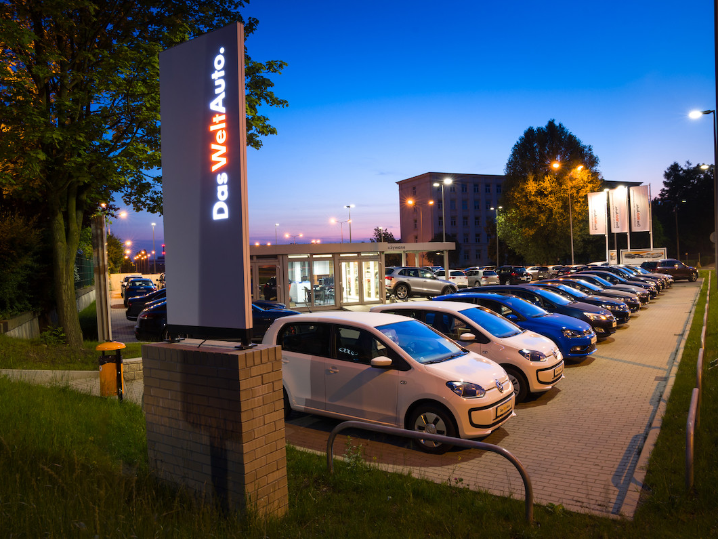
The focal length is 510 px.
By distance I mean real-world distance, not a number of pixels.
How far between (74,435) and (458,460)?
4330 mm

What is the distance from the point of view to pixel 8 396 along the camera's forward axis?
6.34 metres

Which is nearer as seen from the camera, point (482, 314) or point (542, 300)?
point (482, 314)

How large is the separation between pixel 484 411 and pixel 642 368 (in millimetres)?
6188

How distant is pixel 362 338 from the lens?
23.3 feet

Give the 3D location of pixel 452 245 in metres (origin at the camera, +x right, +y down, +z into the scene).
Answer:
(5.62, -1.42, 30.70)

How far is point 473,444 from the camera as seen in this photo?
438 centimetres

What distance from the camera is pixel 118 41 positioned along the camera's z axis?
1337 centimetres

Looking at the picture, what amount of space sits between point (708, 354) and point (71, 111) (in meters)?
14.9

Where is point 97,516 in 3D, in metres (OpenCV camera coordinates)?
(-1.54, 1.45, 2.99)

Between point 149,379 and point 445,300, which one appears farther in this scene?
point 445,300

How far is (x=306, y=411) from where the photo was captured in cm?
757

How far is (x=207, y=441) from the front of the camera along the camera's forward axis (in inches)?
157

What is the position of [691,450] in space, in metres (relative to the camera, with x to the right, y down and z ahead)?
(2.98, 1.63, 4.61)

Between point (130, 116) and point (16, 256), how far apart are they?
508 cm

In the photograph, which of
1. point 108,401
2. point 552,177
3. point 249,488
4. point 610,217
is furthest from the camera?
point 552,177

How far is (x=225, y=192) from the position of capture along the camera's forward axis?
419cm

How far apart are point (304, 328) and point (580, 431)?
13.5ft

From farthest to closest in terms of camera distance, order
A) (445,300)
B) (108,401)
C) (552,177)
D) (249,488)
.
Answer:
(552,177), (445,300), (108,401), (249,488)

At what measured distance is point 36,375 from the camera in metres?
9.22

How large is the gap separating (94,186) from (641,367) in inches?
543

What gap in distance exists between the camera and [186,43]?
175 inches

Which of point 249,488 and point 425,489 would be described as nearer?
point 249,488
